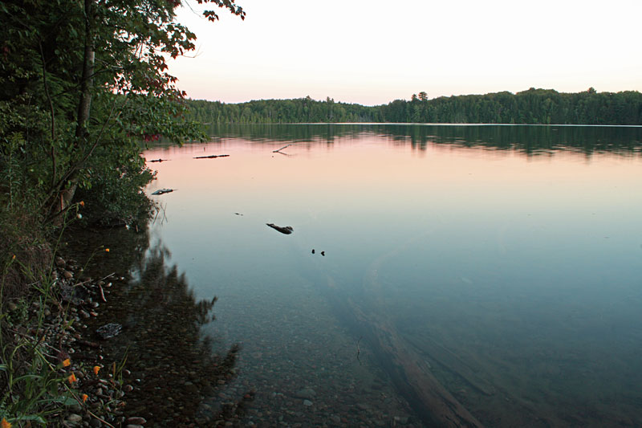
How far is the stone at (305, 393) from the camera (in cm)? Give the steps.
Edge pixels: (296, 392), (315, 394)
Real span ≈ 25.1 cm
Apparent span = √((315 - 296)² + (394 - 392)²) = 19 px
Focal length ≈ 430 px
Depth = focal length · real span / apparent span = 430 · 25.1 / 19 = 568.1 cm
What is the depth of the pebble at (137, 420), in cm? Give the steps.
Edge pixels: (126, 420), (146, 421)
Real span ≈ 22.1 cm
Apparent span = √((146 - 126)² + (421 - 420)²) = 20 px
Depth = focal length · real span / apparent span = 430 · 22.1 / 20 = 475.1 cm
